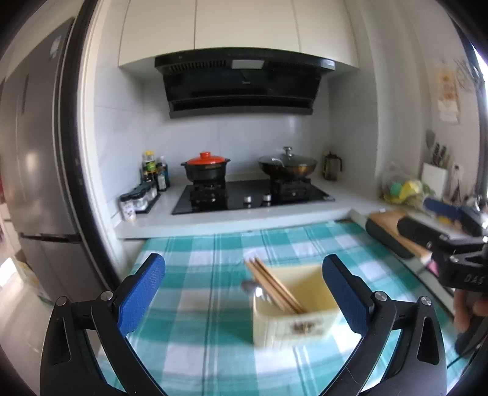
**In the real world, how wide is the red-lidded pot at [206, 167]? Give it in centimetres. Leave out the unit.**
20.2

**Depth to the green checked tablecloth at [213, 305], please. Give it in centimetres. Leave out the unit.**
40.3

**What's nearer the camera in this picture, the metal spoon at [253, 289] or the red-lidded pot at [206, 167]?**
metal spoon

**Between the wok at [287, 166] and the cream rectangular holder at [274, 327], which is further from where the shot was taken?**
wok

